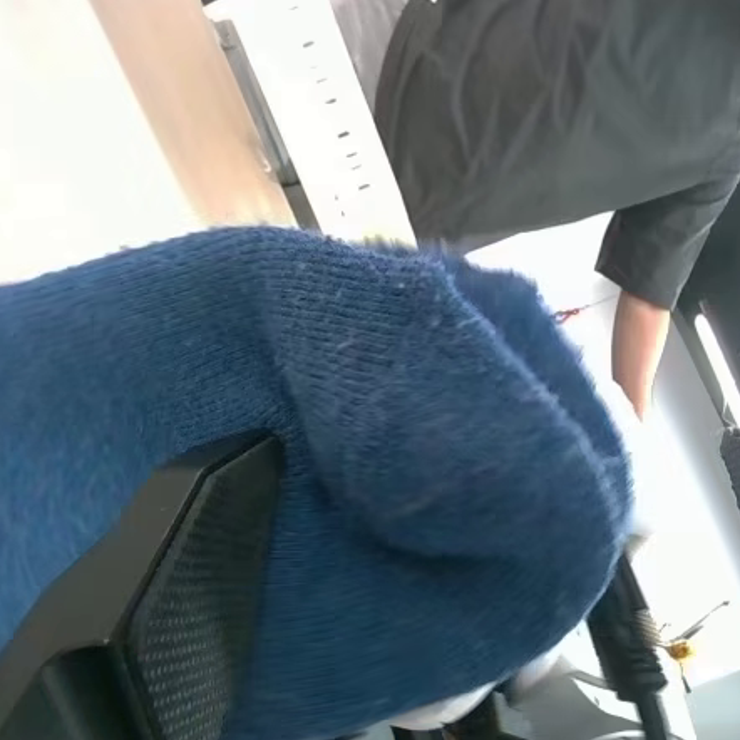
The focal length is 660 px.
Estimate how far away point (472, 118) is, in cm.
83.4
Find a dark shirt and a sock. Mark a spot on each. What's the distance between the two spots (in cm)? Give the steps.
Dark shirt: at (575, 114), depth ≈ 82.7 cm
Sock: at (325, 501), depth ≈ 9.7 cm
Difference in the image plane ≈ 42.0 cm
Depth difference = 82.7 - 9.7 = 73.0 cm
Distance = √(difference in the image plane² + depth difference²) = √(42.0² + 73.0²) = 84.2 cm
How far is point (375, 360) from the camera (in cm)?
8.9
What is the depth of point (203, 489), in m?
0.074
